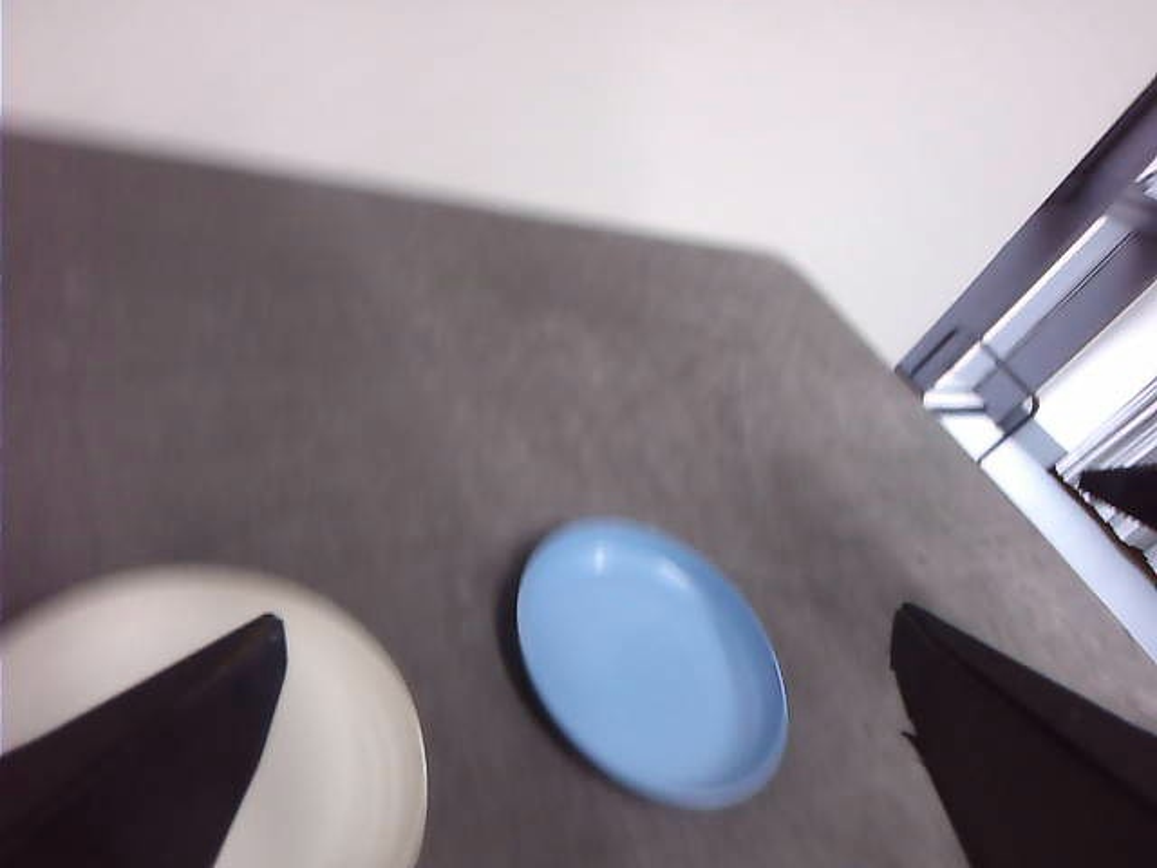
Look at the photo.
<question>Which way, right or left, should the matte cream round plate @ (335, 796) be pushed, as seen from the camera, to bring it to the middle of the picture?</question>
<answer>right</answer>
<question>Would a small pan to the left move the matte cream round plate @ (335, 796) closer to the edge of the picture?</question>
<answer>no</answer>
